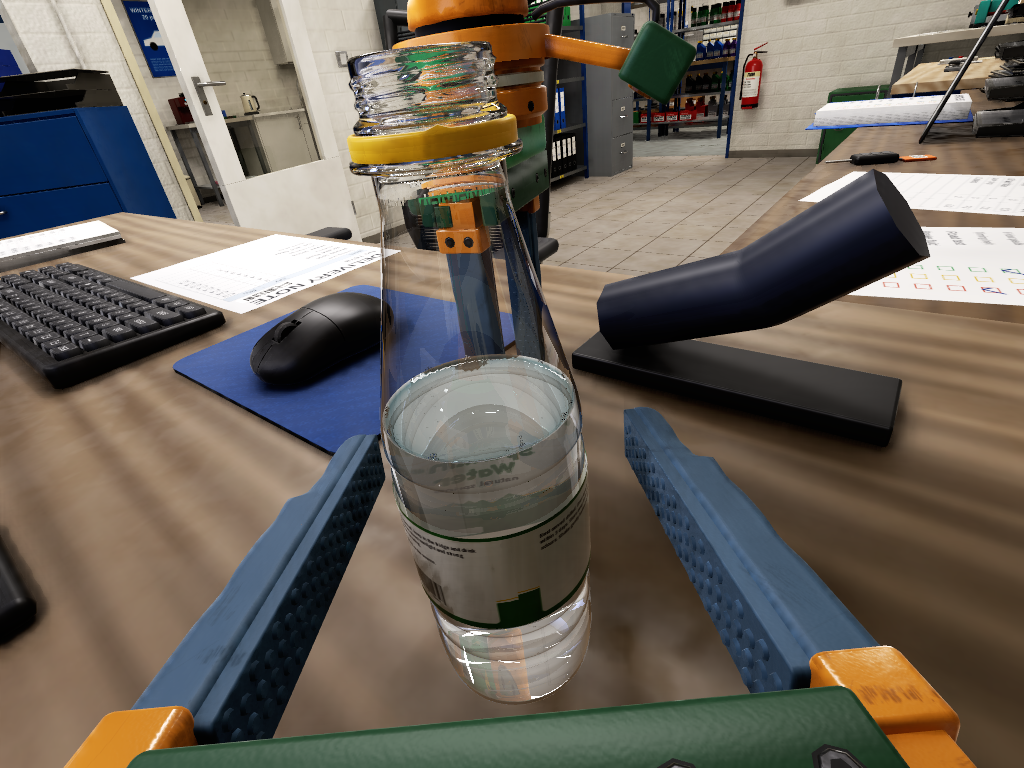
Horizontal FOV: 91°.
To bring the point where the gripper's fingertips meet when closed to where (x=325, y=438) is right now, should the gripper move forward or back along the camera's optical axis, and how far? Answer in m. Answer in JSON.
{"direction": "forward", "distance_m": 0.115}

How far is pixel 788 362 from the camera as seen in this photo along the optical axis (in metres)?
0.282

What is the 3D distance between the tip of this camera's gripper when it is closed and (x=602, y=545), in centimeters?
7.0

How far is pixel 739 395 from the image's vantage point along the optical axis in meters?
0.263

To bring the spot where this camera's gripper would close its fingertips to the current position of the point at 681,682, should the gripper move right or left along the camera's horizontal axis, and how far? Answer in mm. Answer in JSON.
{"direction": "right", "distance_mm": 56}

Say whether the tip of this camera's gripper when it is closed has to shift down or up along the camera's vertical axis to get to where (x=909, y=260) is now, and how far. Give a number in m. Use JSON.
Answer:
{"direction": "up", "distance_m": 0.070}

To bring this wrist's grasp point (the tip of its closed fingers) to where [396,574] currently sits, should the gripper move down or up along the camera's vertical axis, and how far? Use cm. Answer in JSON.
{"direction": "down", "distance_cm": 5.7}

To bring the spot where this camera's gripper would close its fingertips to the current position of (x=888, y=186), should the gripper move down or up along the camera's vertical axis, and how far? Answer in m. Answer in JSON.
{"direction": "up", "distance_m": 0.103}

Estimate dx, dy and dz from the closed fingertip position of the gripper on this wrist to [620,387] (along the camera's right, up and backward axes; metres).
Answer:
(0.069, 0.018, -0.134)

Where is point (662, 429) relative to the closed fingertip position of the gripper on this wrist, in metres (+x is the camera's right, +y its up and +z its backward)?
(0.047, 0.007, 0.022)

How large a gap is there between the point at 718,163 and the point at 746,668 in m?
5.704

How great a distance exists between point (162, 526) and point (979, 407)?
1.333 feet

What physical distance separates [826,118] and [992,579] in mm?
1417

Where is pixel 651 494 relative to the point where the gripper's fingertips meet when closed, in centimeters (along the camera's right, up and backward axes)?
(4.1, -1.0, 3.2)

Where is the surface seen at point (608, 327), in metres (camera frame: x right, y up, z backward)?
(0.057, 0.034, -0.297)

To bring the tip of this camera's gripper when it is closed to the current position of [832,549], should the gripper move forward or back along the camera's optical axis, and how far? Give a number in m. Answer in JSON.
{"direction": "forward", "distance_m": 0.022}

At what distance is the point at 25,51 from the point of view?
6.859 ft

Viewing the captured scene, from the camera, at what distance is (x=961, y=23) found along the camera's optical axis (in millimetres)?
3774

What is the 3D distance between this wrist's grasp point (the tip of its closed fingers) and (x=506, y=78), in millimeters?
151

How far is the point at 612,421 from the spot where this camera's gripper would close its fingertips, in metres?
0.121
